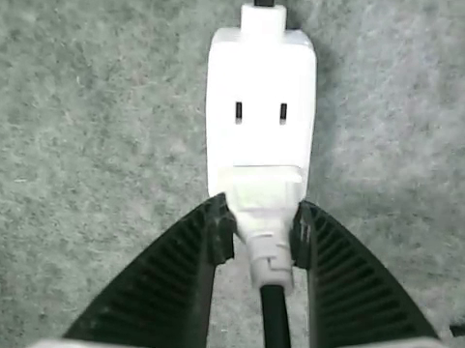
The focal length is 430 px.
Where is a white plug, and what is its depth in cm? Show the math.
Position in the image: (261, 81)
Opposite edges: (207, 145), (311, 148)
Size in pixels = sqrt((311 - 207)**2 + (148 - 145)**2) = 104 px
Actual size ~ 2.8 cm
Depth = focal length * actual size / size in pixels = 430 * 2.8 / 104 = 11.6 cm
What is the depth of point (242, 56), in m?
0.11
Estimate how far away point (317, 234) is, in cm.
11.2
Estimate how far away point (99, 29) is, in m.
0.13
